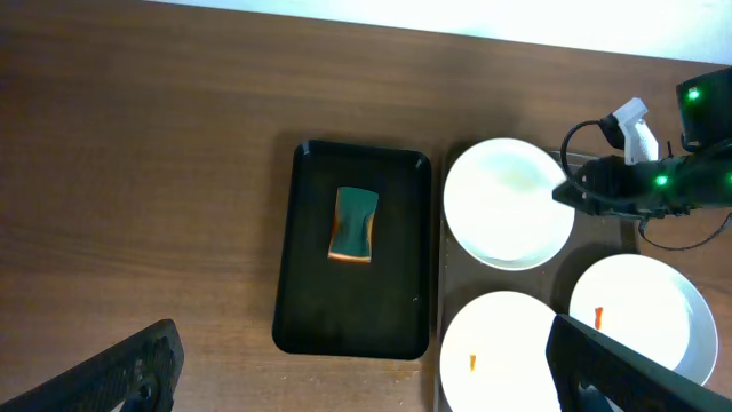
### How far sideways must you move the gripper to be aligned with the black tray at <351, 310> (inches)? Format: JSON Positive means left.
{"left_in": 0.9}

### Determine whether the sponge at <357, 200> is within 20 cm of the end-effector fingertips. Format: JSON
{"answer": false}

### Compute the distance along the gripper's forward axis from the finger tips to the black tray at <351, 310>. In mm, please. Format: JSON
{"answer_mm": 303}

